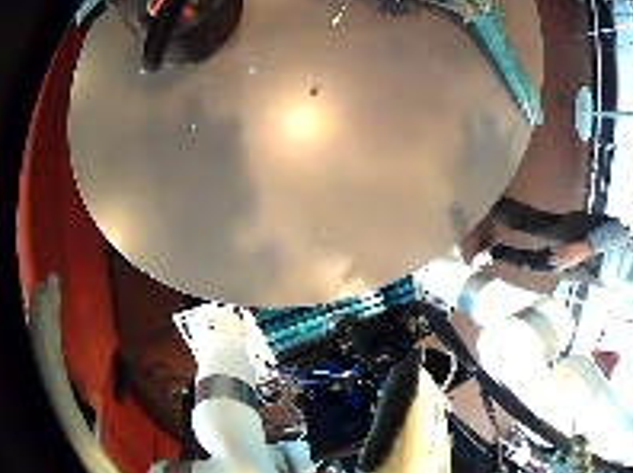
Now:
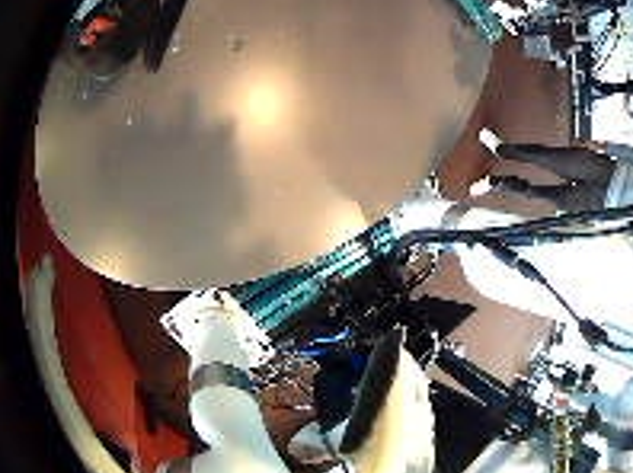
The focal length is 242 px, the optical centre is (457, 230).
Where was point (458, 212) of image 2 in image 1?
[480, 281]
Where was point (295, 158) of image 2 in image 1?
[346, 208]
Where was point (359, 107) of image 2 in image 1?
[410, 172]
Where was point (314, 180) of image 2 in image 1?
[358, 231]
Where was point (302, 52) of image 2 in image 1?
[369, 111]
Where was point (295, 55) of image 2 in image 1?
[363, 113]
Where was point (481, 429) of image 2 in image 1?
out of view
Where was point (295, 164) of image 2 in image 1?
[345, 213]
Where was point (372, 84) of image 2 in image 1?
[424, 153]
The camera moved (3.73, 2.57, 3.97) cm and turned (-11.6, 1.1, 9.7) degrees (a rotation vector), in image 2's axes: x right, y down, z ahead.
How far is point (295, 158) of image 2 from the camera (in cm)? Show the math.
In image 1: (346, 208)
Lens distortion: too large to triangulate
Depth ≈ 26.7 cm
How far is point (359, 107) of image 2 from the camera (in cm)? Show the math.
In image 1: (410, 172)
Lens distortion: too large to triangulate
Depth ≈ 30.8 cm
